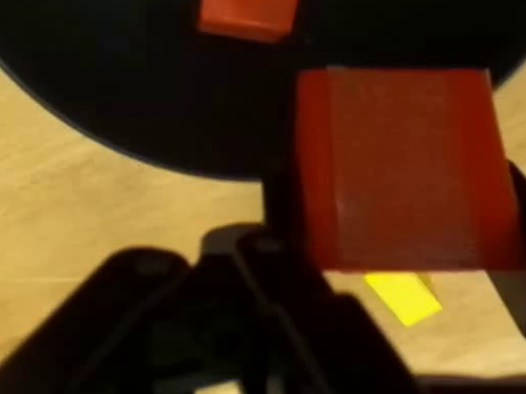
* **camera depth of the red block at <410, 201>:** 0.140 m.
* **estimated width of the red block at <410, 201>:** 0.040 m.
